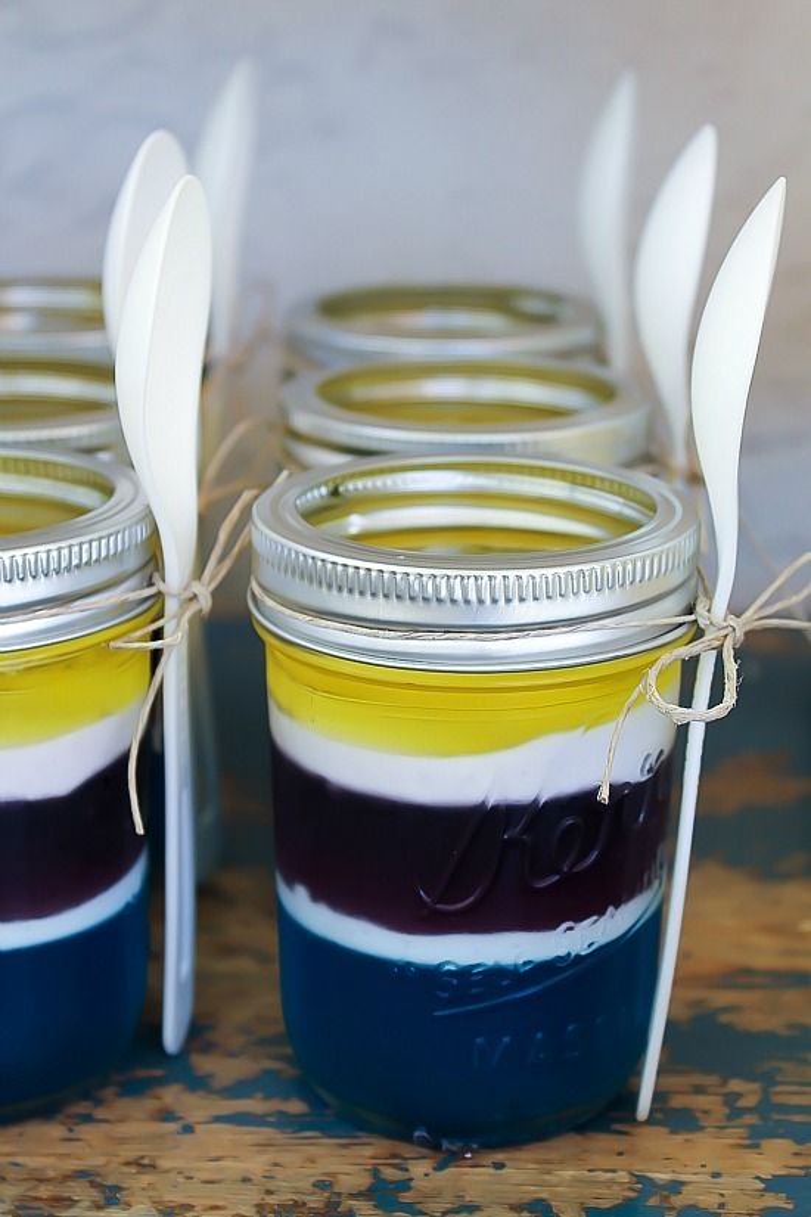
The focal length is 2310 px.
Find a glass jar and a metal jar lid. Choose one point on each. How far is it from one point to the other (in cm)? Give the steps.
Glass jar: at (469, 781), depth ≈ 44.8 cm
Metal jar lid: at (471, 562), depth ≈ 44.2 cm
Offset in the image plane ≈ 4.2 cm
Depth offset = 44.8 - 44.2 = 0.6 cm
Straight-line distance = √(offset in the image plane² + depth offset²) = √(4.2² + 0.6²) = 4.2 cm
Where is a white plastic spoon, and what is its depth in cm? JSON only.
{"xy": [718, 474], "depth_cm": 45.6}
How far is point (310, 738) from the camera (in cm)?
46.4
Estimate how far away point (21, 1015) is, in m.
0.47
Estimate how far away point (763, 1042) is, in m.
0.51
